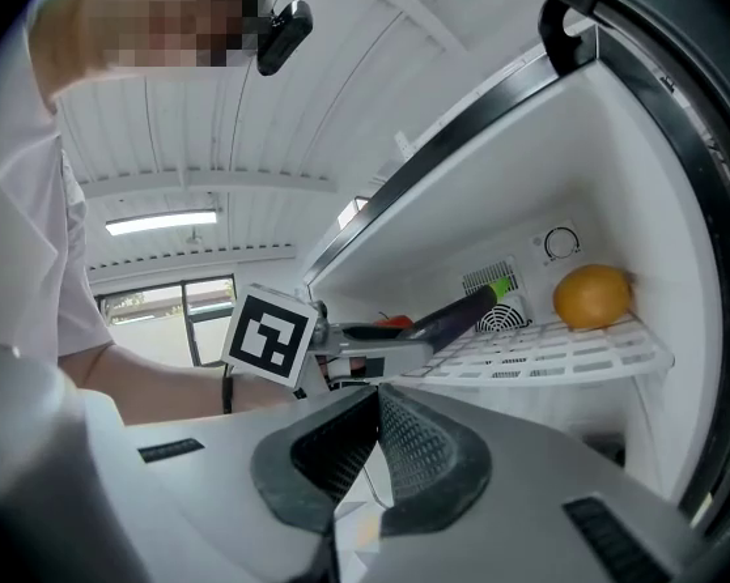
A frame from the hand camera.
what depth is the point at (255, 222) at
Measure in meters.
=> 2.590 m
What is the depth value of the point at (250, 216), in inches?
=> 95.1 in
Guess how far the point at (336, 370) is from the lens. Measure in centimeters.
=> 17.2 cm
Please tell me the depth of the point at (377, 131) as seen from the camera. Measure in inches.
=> 61.7 in
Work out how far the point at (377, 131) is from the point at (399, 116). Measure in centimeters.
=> 26.1 cm
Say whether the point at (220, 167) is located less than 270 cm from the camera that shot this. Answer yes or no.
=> yes
